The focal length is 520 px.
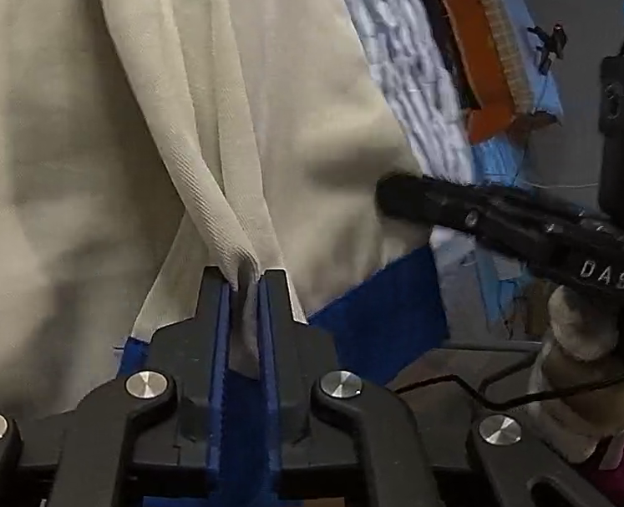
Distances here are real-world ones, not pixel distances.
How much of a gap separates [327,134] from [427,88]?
0.837 feet

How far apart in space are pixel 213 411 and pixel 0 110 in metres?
0.10

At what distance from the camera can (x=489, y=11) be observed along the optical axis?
167.8 centimetres

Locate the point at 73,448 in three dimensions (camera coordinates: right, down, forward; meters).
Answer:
(-0.031, 0.028, 0.063)

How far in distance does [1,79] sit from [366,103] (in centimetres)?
15.4

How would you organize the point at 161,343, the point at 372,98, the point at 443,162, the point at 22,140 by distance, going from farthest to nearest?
the point at 443,162 > the point at 372,98 > the point at 22,140 > the point at 161,343

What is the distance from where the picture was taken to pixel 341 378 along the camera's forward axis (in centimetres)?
8.5

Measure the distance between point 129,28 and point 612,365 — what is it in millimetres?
218

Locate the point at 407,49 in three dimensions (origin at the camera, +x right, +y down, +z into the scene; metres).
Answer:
(0.085, -0.169, 0.410)

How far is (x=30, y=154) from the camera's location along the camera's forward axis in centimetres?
12.4

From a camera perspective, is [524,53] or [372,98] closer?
[372,98]

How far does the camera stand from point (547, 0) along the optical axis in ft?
9.49

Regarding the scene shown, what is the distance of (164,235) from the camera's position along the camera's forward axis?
6.38 inches

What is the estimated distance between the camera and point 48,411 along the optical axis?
0.12 m

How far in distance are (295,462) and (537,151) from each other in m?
3.55

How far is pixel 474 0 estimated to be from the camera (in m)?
1.69

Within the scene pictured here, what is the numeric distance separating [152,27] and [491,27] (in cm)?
187.3

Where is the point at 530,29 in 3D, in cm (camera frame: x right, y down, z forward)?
(96.2, -89.7, 191.4)

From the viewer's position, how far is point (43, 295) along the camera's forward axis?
0.12 meters

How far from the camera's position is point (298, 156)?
0.659ft

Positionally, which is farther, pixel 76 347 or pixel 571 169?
pixel 571 169

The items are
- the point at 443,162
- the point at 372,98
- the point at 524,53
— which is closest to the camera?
the point at 372,98

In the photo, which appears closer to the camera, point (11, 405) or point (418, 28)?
point (11, 405)
